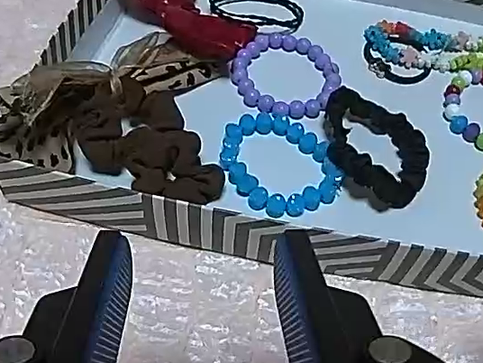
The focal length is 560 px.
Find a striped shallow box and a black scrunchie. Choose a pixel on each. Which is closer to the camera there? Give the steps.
Striped shallow box: at (192, 225), depth ≈ 23.2 cm
Black scrunchie: at (347, 103), depth ≈ 29.7 cm
Depths: 23.2 < 29.7
Closer: striped shallow box
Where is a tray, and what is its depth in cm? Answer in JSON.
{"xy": [362, 249], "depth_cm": 21.4}
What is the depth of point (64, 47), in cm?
31.1
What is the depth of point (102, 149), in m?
0.263
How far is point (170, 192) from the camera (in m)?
0.253
